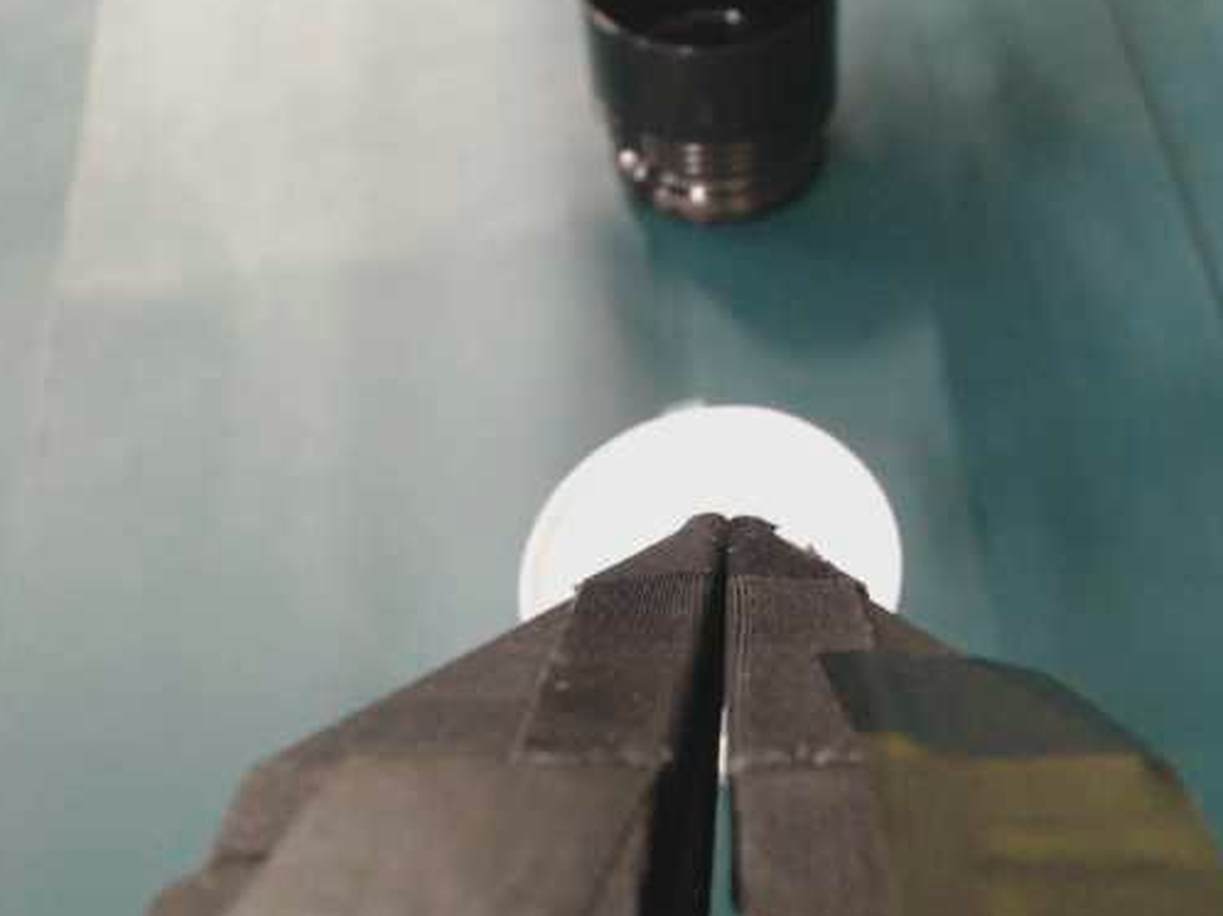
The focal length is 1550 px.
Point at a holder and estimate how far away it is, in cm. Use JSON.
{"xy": [710, 55], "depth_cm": 38.4}
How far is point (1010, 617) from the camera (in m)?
0.384
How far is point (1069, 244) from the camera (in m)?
0.447
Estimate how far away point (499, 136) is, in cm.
48.6
